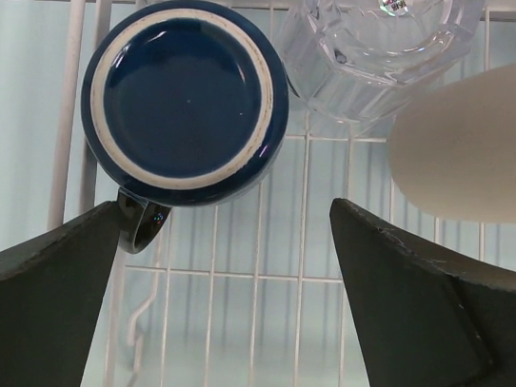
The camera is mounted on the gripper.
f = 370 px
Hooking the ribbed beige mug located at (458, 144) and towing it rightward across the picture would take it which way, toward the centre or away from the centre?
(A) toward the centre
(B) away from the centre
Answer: B
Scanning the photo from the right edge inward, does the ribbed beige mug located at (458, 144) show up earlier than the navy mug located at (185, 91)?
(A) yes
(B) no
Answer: A
